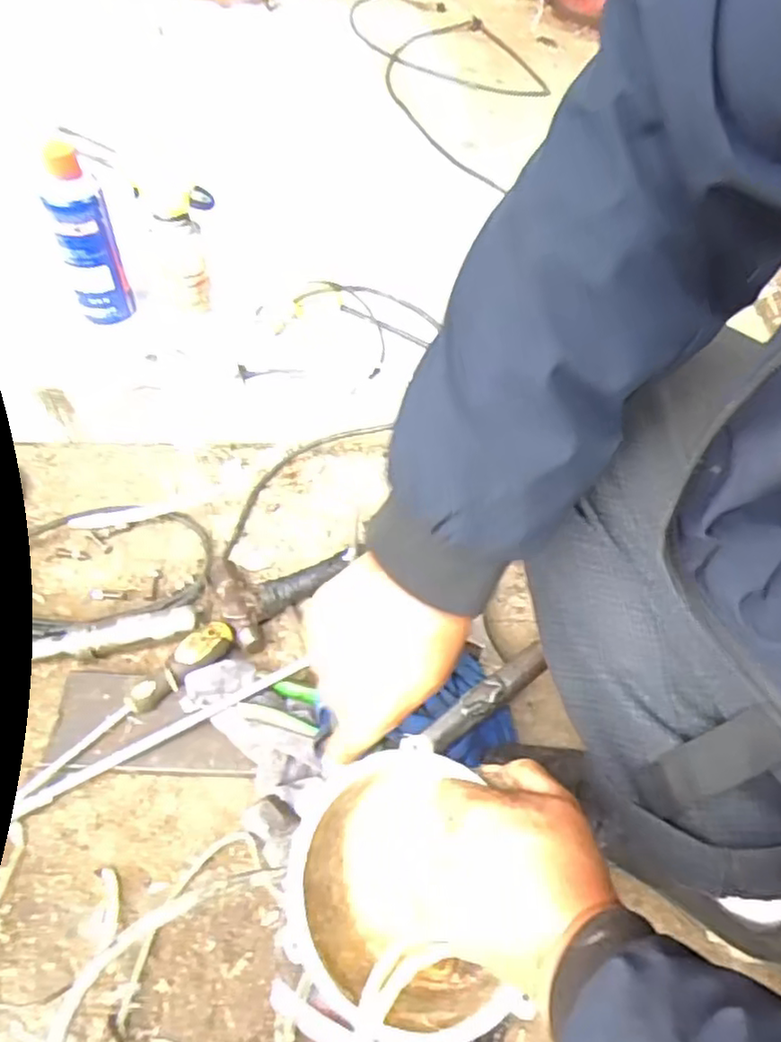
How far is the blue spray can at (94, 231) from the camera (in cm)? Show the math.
Opposite edges: (51, 138), (116, 324)
Actual span ≈ 22.2 cm
Span in pixels = √((116 − 51)² + (324 − 138)²) = 197 px
Focal length ≈ 660 px
Depth = focal length × actual span / span in pixels = 660 × 22.2 / 197 = 74.4 cm
